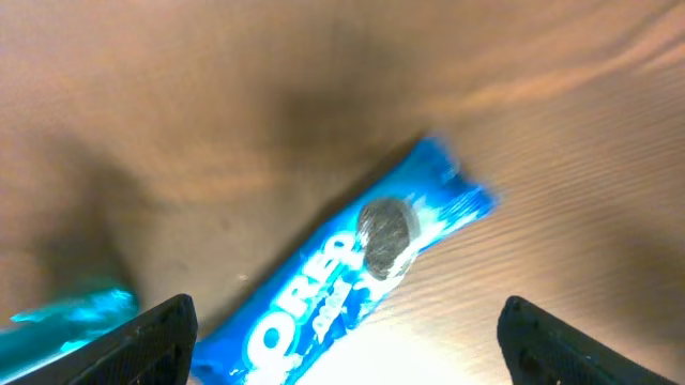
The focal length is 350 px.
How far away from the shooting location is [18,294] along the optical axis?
0.22 metres

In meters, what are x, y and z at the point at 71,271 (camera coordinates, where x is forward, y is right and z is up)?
(0.226, -0.180, -0.052)

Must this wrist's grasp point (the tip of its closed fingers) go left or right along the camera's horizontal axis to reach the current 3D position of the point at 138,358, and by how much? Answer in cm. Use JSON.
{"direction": "left", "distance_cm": 4.3}

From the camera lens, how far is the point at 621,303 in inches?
8.97

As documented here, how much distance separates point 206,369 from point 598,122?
306 mm

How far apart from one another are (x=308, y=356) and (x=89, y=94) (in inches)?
9.10

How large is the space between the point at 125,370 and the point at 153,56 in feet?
0.78

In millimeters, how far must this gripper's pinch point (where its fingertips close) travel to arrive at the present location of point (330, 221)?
124

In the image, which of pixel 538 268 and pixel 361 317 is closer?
pixel 361 317

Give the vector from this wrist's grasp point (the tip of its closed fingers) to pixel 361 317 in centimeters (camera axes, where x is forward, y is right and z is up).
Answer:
(11.4, 1.1, -4.1)

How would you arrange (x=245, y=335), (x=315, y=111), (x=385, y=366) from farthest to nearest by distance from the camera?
(x=315, y=111) > (x=385, y=366) > (x=245, y=335)

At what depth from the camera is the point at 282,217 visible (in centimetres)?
23.2

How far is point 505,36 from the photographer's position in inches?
9.91

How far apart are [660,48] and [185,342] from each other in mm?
350

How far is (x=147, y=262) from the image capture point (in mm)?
228

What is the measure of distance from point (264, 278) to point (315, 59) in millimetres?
155

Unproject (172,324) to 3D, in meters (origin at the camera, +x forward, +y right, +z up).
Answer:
(0.088, -0.044, -0.034)

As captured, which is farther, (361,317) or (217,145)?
(217,145)

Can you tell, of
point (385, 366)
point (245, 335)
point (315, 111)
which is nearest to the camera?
point (245, 335)

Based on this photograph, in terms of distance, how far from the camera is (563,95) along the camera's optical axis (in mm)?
247

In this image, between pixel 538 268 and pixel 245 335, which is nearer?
pixel 245 335

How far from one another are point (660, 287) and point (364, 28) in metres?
0.27

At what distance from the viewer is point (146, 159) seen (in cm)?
23.6

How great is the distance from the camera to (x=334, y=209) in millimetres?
234

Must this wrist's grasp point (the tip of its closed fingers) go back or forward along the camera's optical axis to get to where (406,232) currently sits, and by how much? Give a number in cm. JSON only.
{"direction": "forward", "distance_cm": 10.8}

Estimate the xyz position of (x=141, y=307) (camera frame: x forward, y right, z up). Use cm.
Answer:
(22.4, -13.2, -7.5)

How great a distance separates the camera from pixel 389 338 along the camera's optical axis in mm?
224
